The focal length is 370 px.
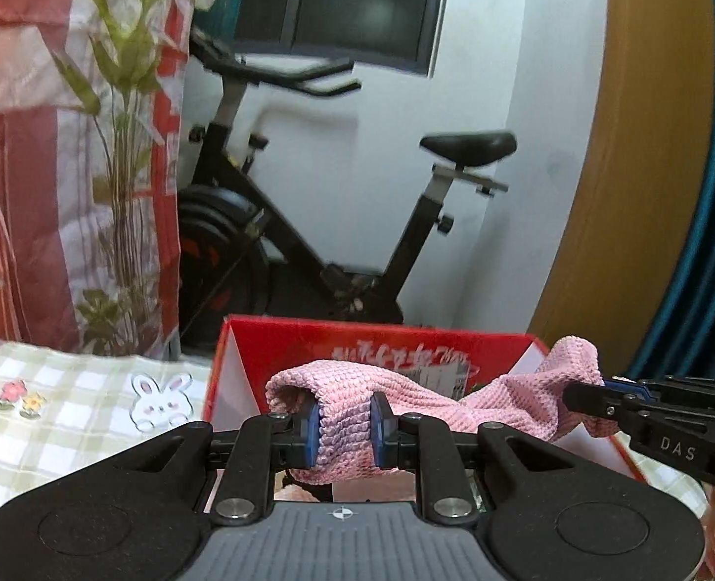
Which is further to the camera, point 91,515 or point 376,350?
point 376,350

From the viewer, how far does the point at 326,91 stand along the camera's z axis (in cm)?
98.8

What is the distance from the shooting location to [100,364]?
0.373m

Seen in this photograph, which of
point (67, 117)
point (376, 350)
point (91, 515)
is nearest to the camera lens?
point (91, 515)

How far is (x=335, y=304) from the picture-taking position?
870 millimetres

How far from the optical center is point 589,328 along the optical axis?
0.677 metres

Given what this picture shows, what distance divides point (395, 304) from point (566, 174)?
1.920 ft

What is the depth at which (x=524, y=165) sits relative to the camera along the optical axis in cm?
95.3

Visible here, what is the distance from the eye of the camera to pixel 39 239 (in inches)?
15.62

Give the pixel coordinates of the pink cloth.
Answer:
(429,402)

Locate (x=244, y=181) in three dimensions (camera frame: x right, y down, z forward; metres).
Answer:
(-0.292, -0.288, 0.906)

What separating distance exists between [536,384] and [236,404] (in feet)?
0.707

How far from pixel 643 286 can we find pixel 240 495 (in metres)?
0.857

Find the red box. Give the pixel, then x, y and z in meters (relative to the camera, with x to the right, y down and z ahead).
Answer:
[251,353], at (-0.090, 0.053, 0.305)

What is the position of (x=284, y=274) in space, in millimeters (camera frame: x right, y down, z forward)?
(-207, -46, 1041)

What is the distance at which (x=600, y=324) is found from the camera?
0.671m

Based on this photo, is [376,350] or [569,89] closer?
[376,350]

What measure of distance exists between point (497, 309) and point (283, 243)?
636 mm

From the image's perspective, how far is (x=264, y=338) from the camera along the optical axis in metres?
0.301
